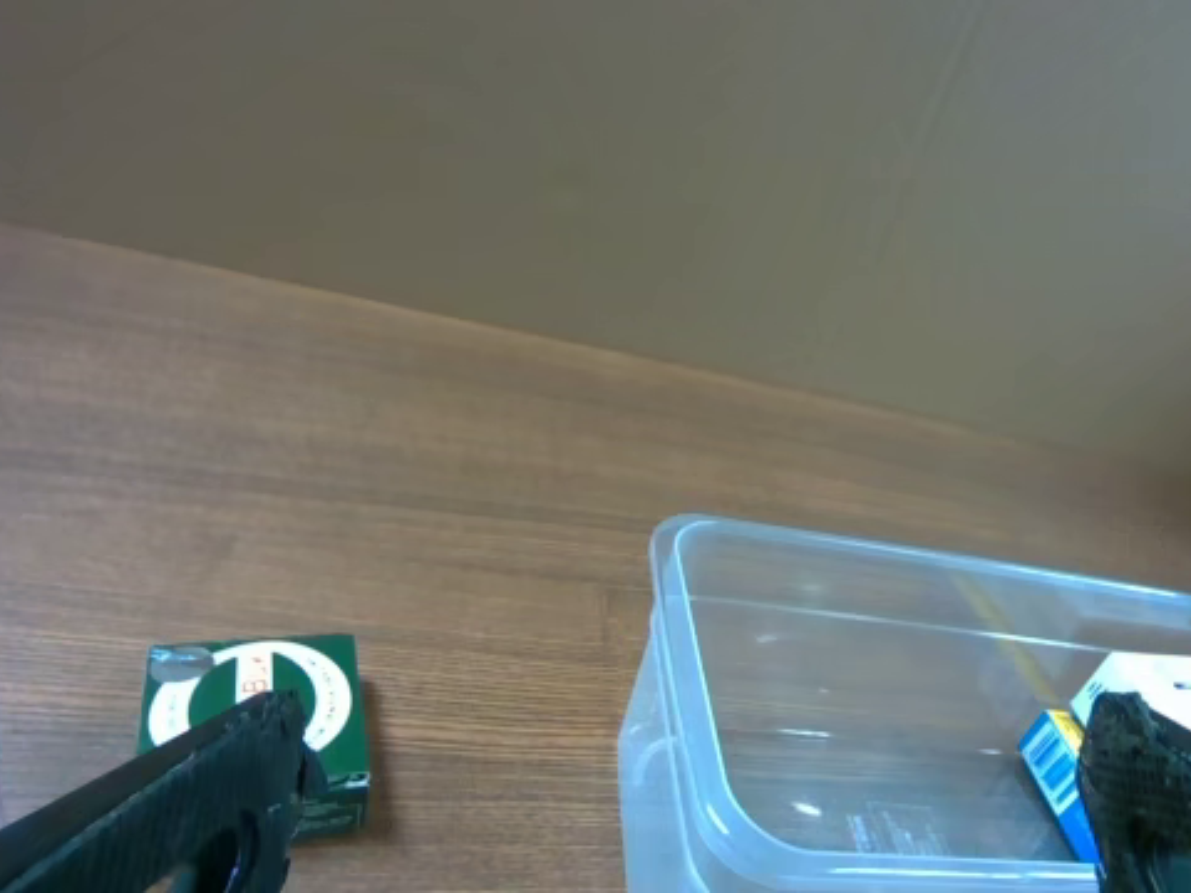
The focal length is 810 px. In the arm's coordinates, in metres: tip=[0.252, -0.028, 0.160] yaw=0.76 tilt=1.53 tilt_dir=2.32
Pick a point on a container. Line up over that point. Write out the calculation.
Container: pixel (859, 661)
Going straight down, the gripper lands: below the picture
Offset right in the picture ≈ 0.110 m
Offset up in the picture ≈ 0.180 m
Picture right, in the arm's axes = (cos(yaw), sin(yaw)) = (cos(0.76), sin(0.76)) = (0.725, 0.689)
Picture up, in the arm's axes = (-sin(yaw), cos(yaw)) = (-0.689, 0.725)
Move = offset right · picture right + offset up · picture up = 0.110 · (0.725, 0.689) + 0.180 · (-0.689, 0.725) = (-0.044, 0.206) m
Target = tip + move = (0.252, -0.028) + (-0.044, 0.206) = (0.208, 0.178) m
Length of the move = √((-0.044)² + 0.206²) = 0.211 m
Already lined up (within 0.02 m)? 0.211 ≥ 0.02, so no
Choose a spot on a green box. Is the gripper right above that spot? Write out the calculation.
Green box: pixel (204, 673)
Going straight down, the gripper lands: below the picture
Offset right in the picture ≈ -0.118 m
Offset up in the picture ≈ 0.122 m
Picture right, in the arm's axes = (cos(yaw), sin(yaw)) = (cos(0.76), sin(0.76)) = (0.725, 0.689)
Picture up, in the arm's axes = (-sin(yaw), cos(yaw)) = (-0.689, 0.725)
Move = offset right · picture right + offset up · picture up = -0.118 · (0.725, 0.689) + 0.122 · (-0.689, 0.725) = (-0.170, 0.007) m
Target = tip + move = (0.252, -0.028) + (-0.170, 0.007) = (0.082, -0.021) m
Length of the move = √((-0.170)² + 0.007²) = 0.170 m
Lined up (within 0.02 m)? 0.170 ≥ 0.02, so no
